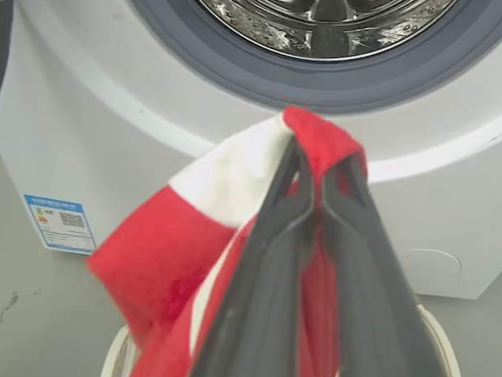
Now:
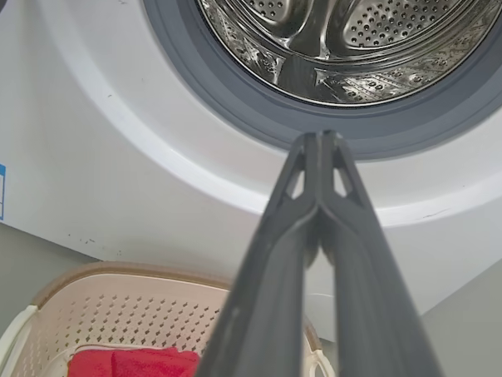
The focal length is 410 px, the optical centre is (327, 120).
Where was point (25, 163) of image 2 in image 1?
[95, 194]
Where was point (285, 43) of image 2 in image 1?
[308, 17]
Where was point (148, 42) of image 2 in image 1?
[155, 47]
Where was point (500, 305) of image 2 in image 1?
out of view
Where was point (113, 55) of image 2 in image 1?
[130, 71]
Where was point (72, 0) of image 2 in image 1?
[76, 31]
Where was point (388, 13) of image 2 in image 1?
out of view
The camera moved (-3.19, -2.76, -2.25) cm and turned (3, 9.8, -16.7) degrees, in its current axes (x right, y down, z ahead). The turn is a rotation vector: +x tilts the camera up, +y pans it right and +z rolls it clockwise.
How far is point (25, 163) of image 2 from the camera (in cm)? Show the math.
Match in image 1: (95, 194)
Lens distortion: too large to triangulate
Estimated depth ≈ 43.2 cm
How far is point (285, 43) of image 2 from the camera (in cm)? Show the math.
Match in image 1: (308, 17)
Lens distortion: small
Without the rotation = (308, 17) rotated by (-3, -9.8, 16.7) degrees = (266, 26)
Parallax in x = 266 − 285 = -19 px
Pixels from centre = 266 − 327 = -61 px
Depth = (focal length × move right − pixels from centre × move ahead) ÷ parallax = (410 × (-3.19) − (-61) × (-2.25)) ÷ (-19) = (-1307.9 − 137.25) ÷ (-19) = -1445.15 ÷ (-19) = 76.1 cm
